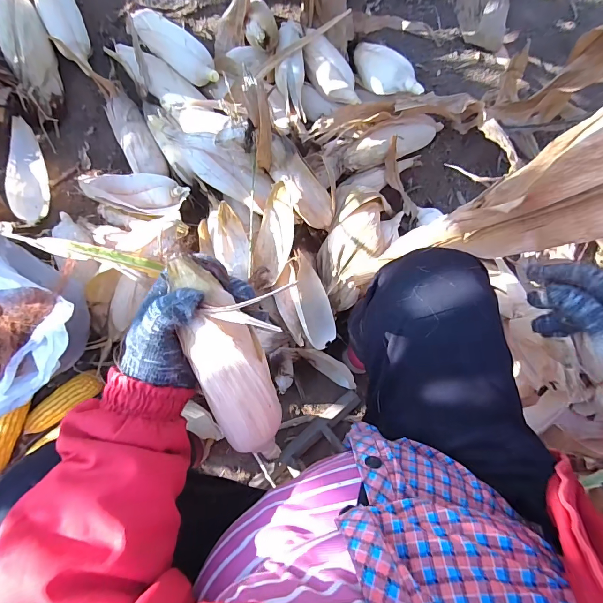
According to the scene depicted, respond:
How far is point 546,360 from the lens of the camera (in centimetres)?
62.7

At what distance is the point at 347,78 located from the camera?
2.218 ft

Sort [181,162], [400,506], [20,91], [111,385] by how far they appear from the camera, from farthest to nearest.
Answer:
[20,91]
[181,162]
[111,385]
[400,506]

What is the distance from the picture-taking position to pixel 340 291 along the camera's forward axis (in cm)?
71.0

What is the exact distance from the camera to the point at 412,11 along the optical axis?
843mm

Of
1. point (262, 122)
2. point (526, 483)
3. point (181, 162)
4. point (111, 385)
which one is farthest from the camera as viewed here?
point (181, 162)

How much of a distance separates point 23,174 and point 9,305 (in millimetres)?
349

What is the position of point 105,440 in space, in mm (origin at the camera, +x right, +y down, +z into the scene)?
(-150, 106, 275)

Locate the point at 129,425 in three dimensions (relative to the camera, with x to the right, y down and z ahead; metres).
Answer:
(-0.136, 0.098, 0.284)

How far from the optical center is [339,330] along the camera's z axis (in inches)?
29.56

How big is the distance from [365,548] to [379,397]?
192mm

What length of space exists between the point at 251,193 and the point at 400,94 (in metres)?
0.35

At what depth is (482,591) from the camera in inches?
8.30

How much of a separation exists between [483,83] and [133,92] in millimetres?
769

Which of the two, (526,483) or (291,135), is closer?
(526,483)

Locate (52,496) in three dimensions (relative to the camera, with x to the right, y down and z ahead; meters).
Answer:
(-0.184, 0.144, 0.266)

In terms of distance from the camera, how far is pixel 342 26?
0.74 metres

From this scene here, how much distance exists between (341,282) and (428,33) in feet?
2.08

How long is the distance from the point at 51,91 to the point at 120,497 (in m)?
0.80

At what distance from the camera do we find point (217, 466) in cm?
75.6

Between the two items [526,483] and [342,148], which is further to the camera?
[342,148]

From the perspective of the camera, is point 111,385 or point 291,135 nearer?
point 111,385

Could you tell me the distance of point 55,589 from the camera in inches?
9.02
